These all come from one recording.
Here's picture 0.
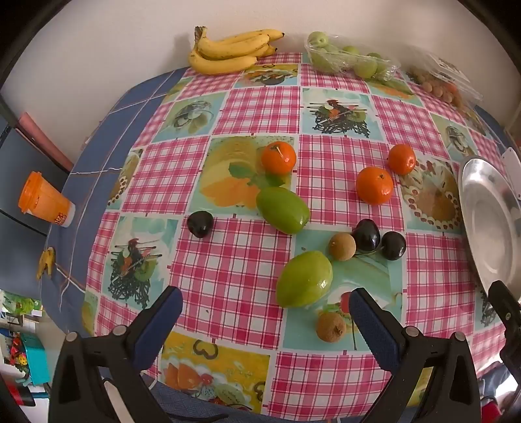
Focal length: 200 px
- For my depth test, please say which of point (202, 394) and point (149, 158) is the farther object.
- Point (149, 158).
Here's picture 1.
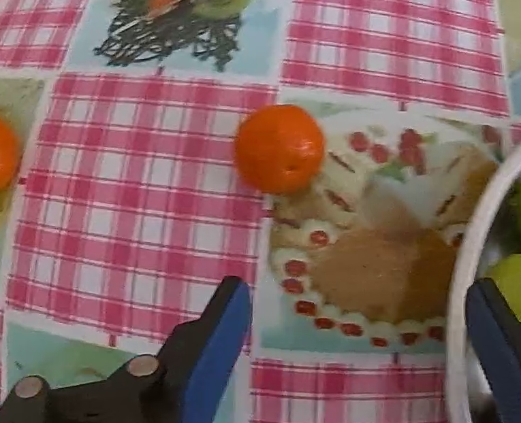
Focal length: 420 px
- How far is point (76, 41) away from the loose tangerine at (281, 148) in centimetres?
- ~14.1 centimetres.
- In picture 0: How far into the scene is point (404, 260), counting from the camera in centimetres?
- ~16.3 centimetres.
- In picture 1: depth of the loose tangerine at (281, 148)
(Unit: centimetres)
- ~15.4 centimetres.
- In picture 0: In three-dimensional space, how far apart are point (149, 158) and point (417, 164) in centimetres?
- ~38.7 centimetres.
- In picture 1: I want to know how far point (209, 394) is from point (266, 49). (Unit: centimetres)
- ~16.4 centimetres.
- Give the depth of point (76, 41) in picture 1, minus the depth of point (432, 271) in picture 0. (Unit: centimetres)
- 5.1 centimetres.
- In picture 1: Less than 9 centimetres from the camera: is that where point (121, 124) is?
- No.
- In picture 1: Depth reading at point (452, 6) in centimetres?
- ~20.2 centimetres.
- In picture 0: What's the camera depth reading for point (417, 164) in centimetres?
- ~19.5 centimetres.
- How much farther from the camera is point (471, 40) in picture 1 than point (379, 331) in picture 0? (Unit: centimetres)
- 12.9 centimetres.
